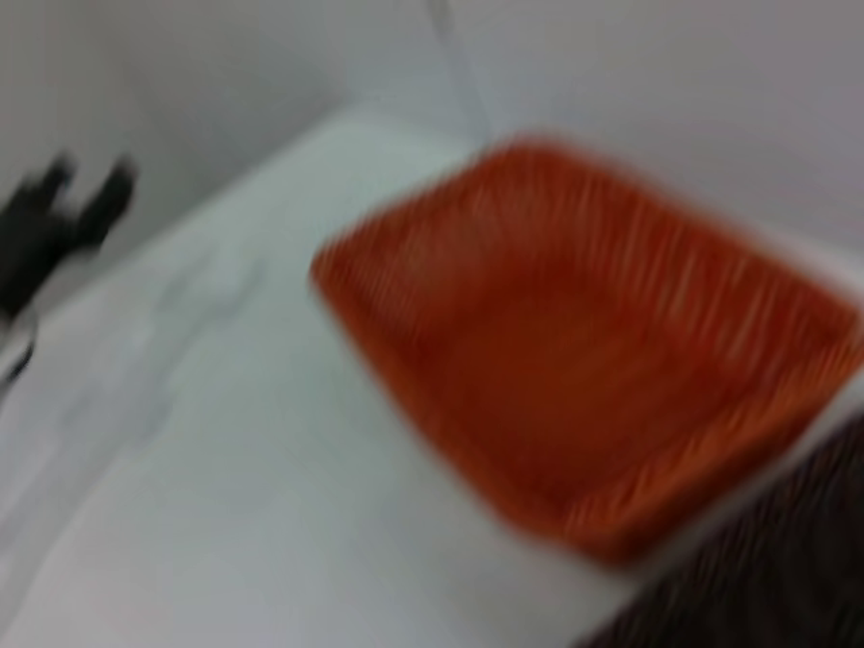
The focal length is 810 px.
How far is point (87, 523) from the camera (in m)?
0.561
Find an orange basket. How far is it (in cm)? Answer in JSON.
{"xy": [598, 354], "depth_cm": 52.7}
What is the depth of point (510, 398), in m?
0.522
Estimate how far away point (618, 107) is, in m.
0.611
